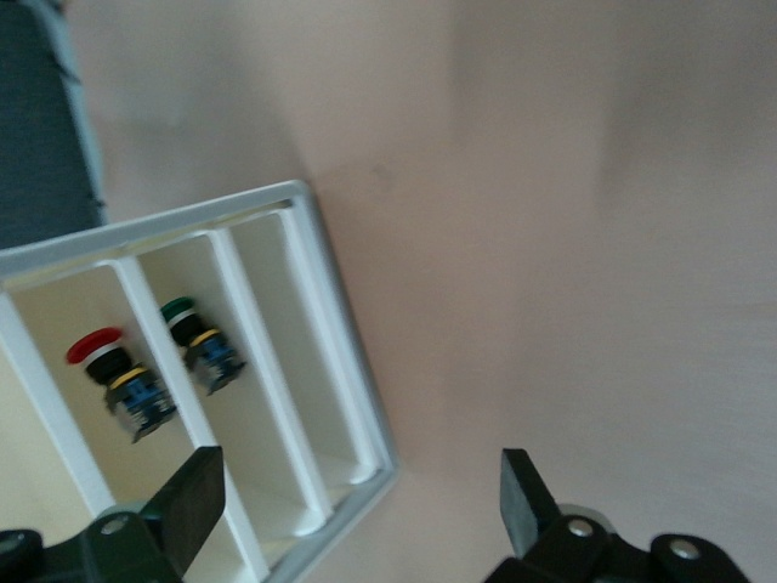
For the screw at 681,547, what's the left/right correction for the gripper (millimetres)?
right: 69 millimeters
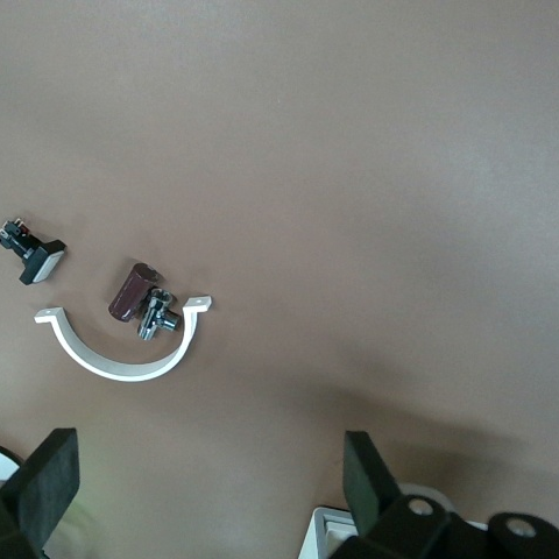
For the screw at 518,526, what's the left/right correction for the gripper (millimetres)?
right: 70 millimeters
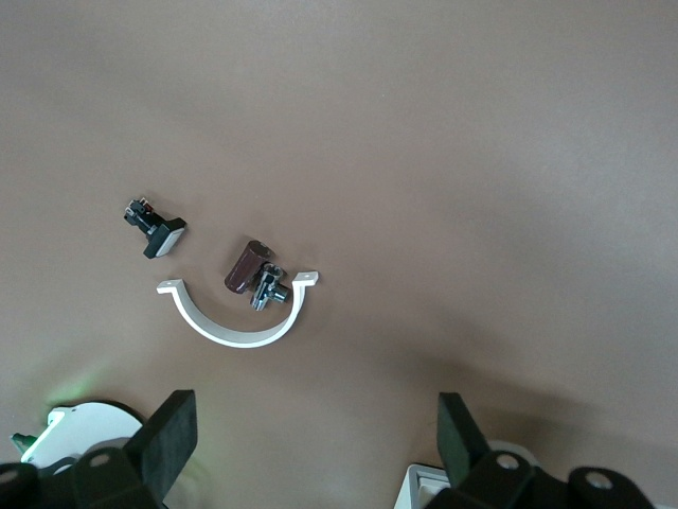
For the screw at 596,479, what's the left/right correction for the gripper (millimetres)?
right: 69 millimeters
